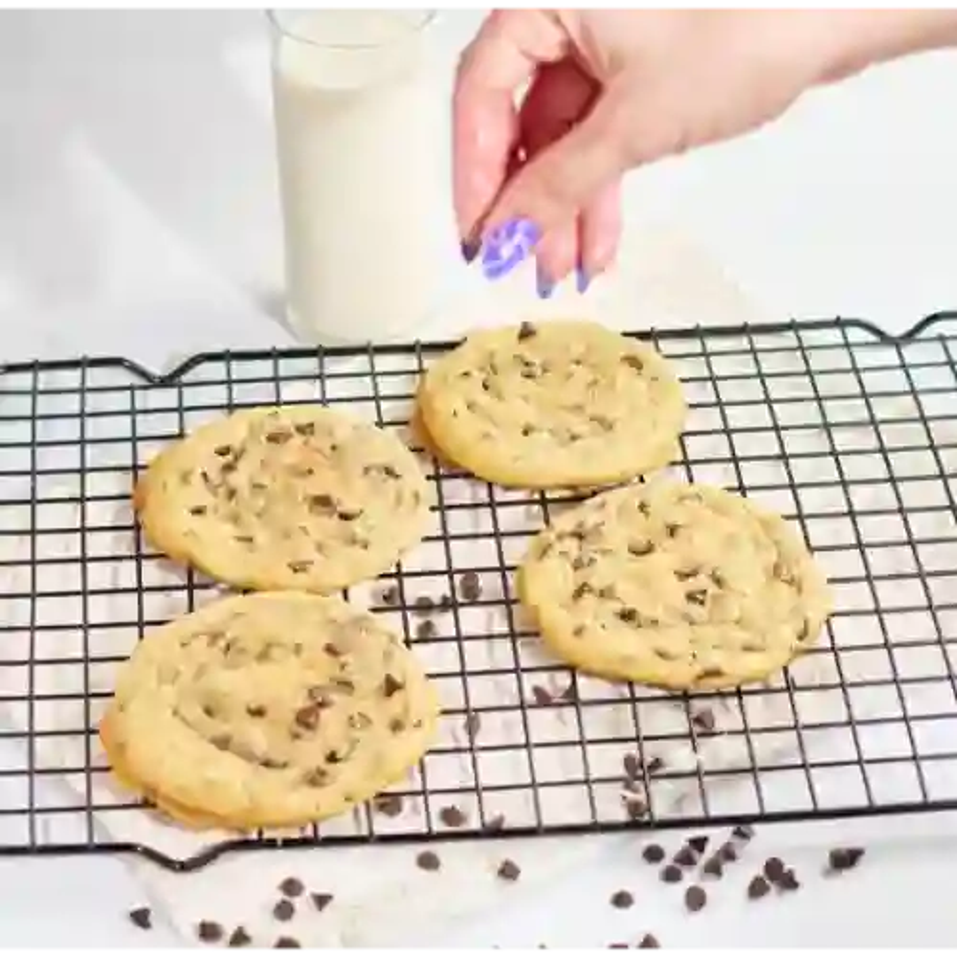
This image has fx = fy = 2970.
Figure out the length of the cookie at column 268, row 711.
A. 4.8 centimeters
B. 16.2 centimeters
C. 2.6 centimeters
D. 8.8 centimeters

D

